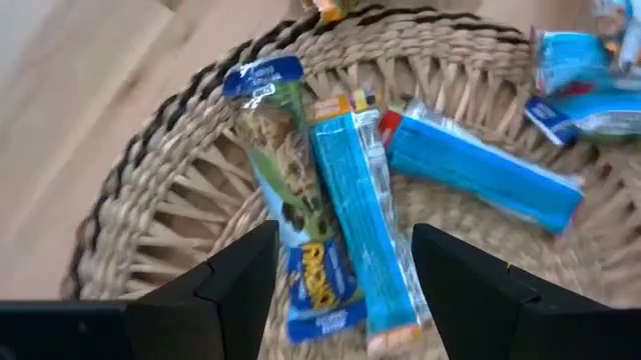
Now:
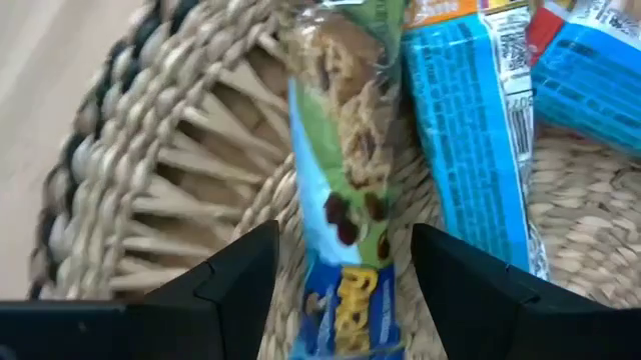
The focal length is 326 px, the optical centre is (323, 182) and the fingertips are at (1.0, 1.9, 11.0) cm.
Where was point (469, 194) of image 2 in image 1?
[355, 220]
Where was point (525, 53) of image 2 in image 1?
[376, 135]
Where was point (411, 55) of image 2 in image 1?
[314, 138]
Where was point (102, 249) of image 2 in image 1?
[115, 273]
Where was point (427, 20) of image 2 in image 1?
[321, 117]
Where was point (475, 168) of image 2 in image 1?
[356, 203]
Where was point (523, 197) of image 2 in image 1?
[385, 219]
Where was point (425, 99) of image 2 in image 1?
[324, 163]
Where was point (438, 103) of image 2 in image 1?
[331, 165]
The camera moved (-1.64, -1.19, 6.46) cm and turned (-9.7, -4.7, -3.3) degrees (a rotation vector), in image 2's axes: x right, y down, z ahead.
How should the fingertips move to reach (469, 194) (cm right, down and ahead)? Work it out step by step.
In image 1: (355, 220)
Lens distortion: small
With the camera's turn undone = (355, 220) rotated by (9.7, 4.7, 3.3) degrees = (381, 167)
Parallax in x = 381 - 469 = -88 px
Pixels from centre = 381 - 323 = 58 px
Depth = (focal length * move right - pixels from centre * move ahead) / parallax = (326 * (-1.64) - 58 * 6.46) / (-88) = (-534.64 - 374.68) / (-88) = -909.32 / (-88) = 10.3 cm
Right of the camera = (x - centre x) * depth / focal length = (469 - 323) * 10.3 / 326 = 4.6 cm
Down from the camera = (y - centre y) * depth / focal length = (194 - 182) * 10.3 / 326 = 0.4 cm
Offset = (right, down, depth) - fingertips = (4.6, 0.4, 10.3) - (1.0, 1.9, 11.0) = (3.6, -1.5, -0.7) cm
Would closing now pinch that exact spot? maybe
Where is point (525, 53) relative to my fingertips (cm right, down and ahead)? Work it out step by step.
In image 1: (376, 135)
Lens distortion: small
With the camera's turn undone = (376, 135) rotated by (9.7, 4.7, 3.3) degrees = (411, 79)
Parallax in x = 411 - 525 = -114 px
Pixels from centre = 411 - 323 = 88 px
Depth = (focal length * move right - pixels from centre * move ahead) / parallax = (326 * (-1.64) - 88 * 6.46) / (-114) = (-534.64 - 568.48) / (-114) = -1103.12 / (-114) = 9.7 cm
Right of the camera = (x - centre x) * depth / focal length = (525 - 323) * 9.7 / 326 = 6.0 cm
Down from the camera = (y - centre y) * depth / focal length = (53 - 182) * 9.7 / 326 = -3.8 cm
Offset = (right, down, depth) - fingertips = (6.0, -3.8, 9.7) - (1.0, 1.9, 11.0) = (5.0, -5.7, -1.3) cm
Would closing now pinch that exact spot? no
